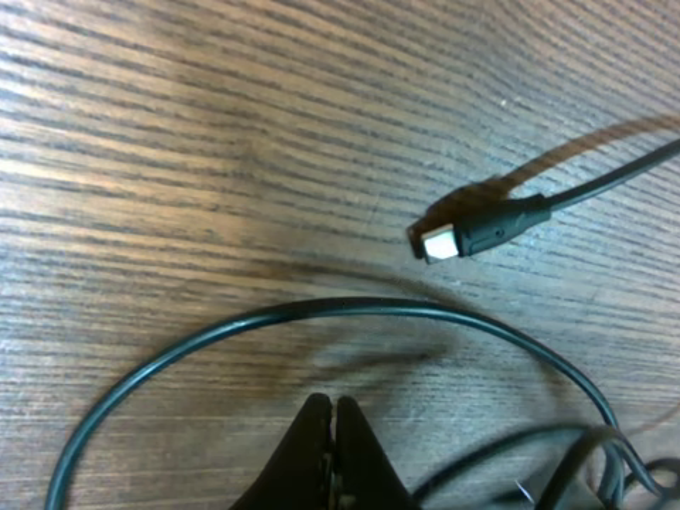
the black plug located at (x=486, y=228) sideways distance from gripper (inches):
1.3 to the right
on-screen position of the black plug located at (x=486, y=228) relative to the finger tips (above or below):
above
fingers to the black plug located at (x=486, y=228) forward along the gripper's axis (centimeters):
2.1
